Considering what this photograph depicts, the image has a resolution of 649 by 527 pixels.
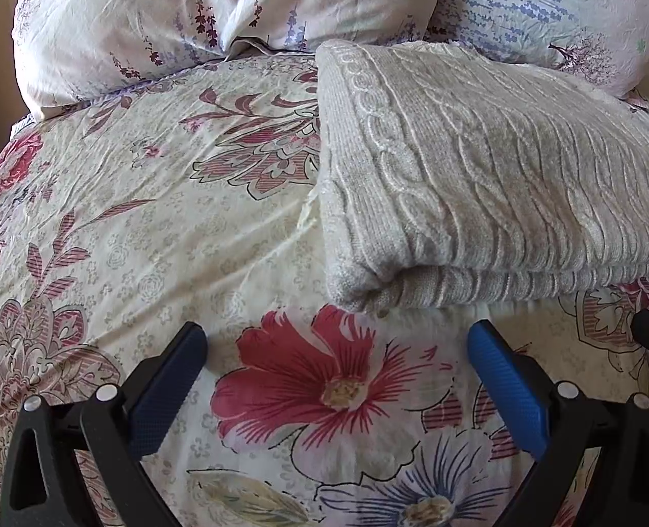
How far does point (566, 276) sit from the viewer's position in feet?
0.355

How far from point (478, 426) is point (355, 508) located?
0.164 ft

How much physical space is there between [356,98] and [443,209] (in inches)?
2.49

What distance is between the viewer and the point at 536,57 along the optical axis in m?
0.253

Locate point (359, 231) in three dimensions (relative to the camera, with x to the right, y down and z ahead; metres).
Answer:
(0.010, -0.009, 0.092)

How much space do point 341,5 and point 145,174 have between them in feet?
0.709

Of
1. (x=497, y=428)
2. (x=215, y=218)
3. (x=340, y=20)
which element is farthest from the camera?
(x=340, y=20)

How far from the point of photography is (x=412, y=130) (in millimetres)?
102

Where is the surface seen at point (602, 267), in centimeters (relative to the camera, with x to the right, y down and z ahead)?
(12.5, 0.5, 10.0)

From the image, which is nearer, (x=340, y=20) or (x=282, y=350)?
(x=282, y=350)

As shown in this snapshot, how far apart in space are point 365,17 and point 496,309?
0.865ft

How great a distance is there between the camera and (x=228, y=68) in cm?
24.6

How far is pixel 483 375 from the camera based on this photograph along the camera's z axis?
3.64 inches

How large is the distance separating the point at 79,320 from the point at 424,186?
15.8 cm

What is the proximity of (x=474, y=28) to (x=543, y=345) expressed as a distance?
33.1 cm

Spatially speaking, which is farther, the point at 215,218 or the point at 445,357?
the point at 215,218

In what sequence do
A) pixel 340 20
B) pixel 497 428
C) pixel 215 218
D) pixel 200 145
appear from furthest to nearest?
pixel 340 20, pixel 200 145, pixel 215 218, pixel 497 428

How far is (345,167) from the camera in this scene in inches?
4.03

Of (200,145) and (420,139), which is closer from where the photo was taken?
(420,139)

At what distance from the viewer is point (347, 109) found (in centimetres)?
11.6

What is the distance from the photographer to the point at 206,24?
0.697 feet

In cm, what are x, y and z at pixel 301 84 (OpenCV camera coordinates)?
(-2.1, -14.8, 23.0)

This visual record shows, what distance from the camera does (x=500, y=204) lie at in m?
0.092
